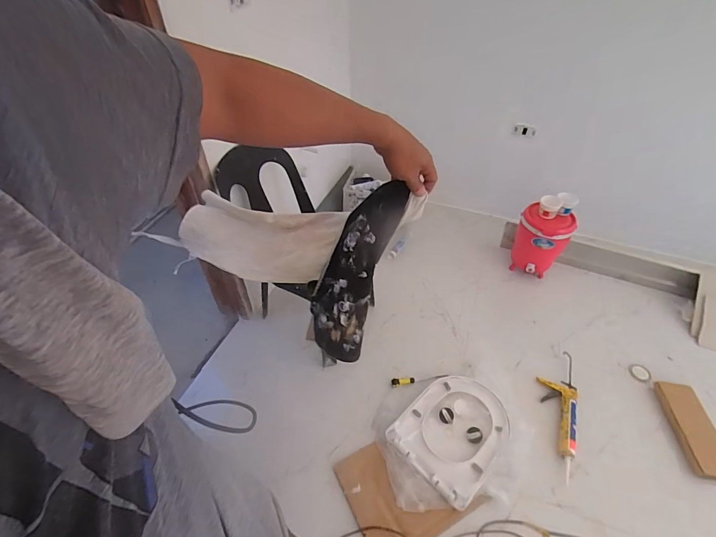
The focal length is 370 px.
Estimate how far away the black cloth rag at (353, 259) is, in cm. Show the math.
Edges: (393, 179), (336, 360)
Physical size: about 35.3 cm
Size in the image = sqrt((393 - 336)^2 + (360 - 179)^2) = 190 px
Distance = focal length * physical size / size in the image = 370 * 35.3 / 190 = 68.7 cm
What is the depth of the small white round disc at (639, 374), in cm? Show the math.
Edges: (628, 367), (651, 378)
Physical size: about 10.8 cm
Size in the image = sqrt((651 - 628)^2 + (378 - 367)^2) = 25 px
Distance = focal length * physical size / size in the image = 370 * 10.8 / 25 = 159.8 cm
